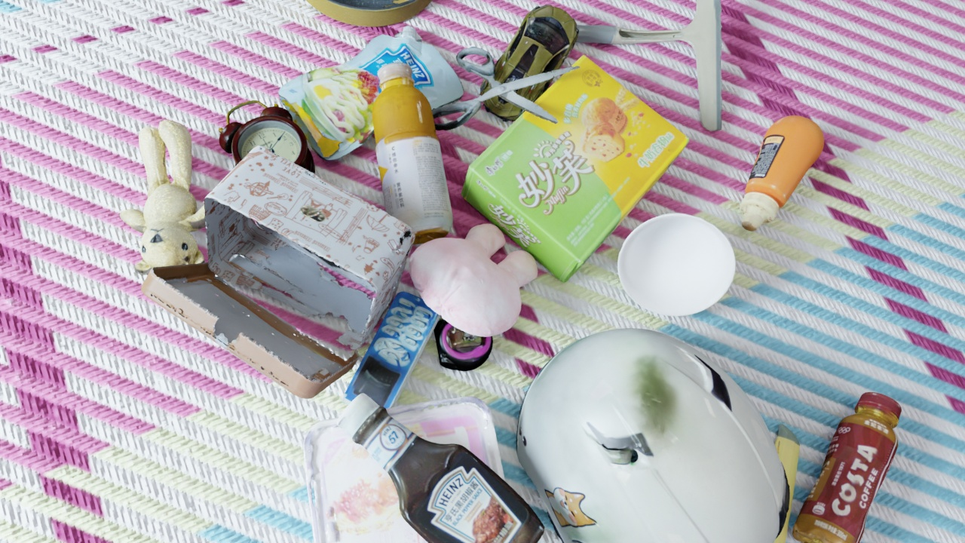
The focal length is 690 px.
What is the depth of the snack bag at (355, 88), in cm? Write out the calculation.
Endpoints: (302, 130), (445, 60)
Actual size: about 18.0 cm
Size in pixels = sqrt((445 - 302)^2 + (130 - 60)^2) = 159 px
Distance from the camera = focal length * actual size / size in pixels = 690 * 18.0 / 159 = 78.1 cm
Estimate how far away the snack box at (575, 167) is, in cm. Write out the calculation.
Endpoints: (635, 95), (510, 238)
Actual size: about 21.0 cm
Size in pixels = sqrt((635 - 510)^2 + (238 - 95)^2) = 190 px
Distance from the camera = focal length * actual size / size in pixels = 690 * 21.0 / 190 = 76.3 cm
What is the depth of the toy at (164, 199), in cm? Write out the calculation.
Endpoints: (146, 127), (172, 266)
Actual size: about 14.0 cm
Size in pixels = sqrt((172 - 146)^2 + (266 - 127)^2) = 141 px
Distance from the camera = focal length * actual size / size in pixels = 690 * 14.0 / 141 = 68.5 cm
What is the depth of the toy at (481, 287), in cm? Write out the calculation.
Endpoints: (409, 273), (537, 273)
Actual size: about 12.9 cm
Size in pixels = 537 - 409 = 128 px
Distance from the camera = focal length * actual size / size in pixels = 690 * 12.9 / 128 = 69.5 cm
